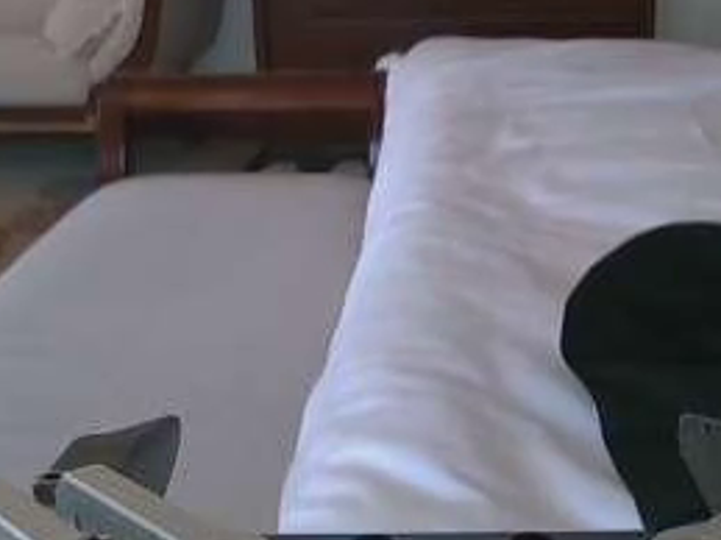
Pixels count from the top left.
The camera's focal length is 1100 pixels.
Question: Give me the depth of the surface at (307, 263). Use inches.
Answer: 52.0 inches

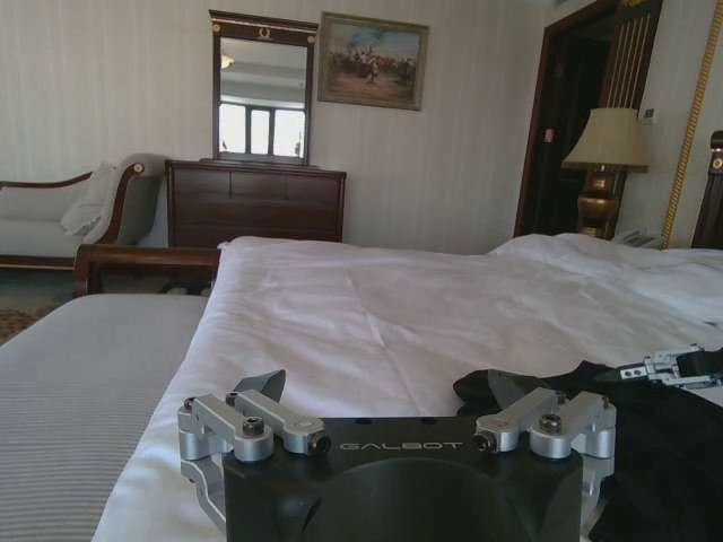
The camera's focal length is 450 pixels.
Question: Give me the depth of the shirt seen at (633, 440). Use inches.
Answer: 15.4 inches

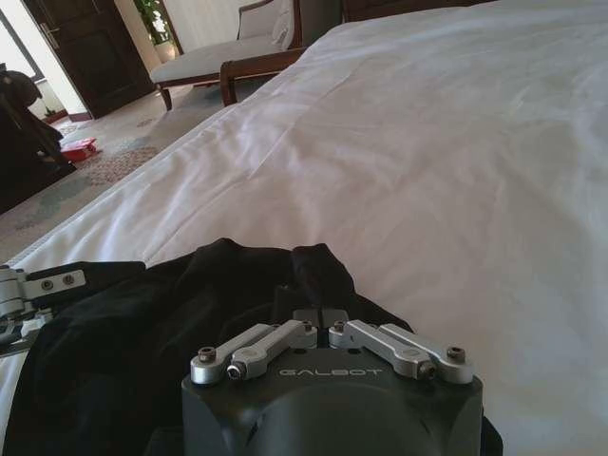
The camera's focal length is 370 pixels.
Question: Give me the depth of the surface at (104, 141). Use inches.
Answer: 132.9 inches

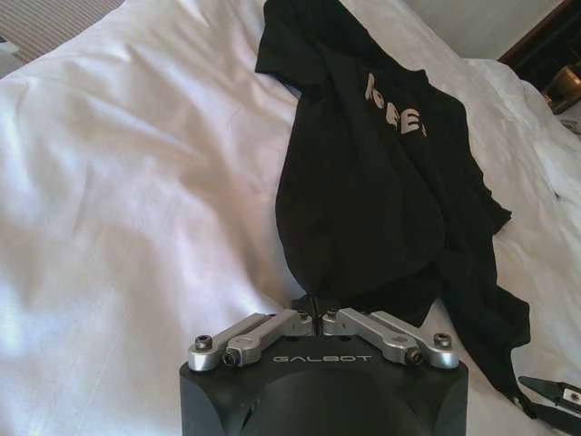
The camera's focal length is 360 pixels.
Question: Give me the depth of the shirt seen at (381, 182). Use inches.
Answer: 15.8 inches

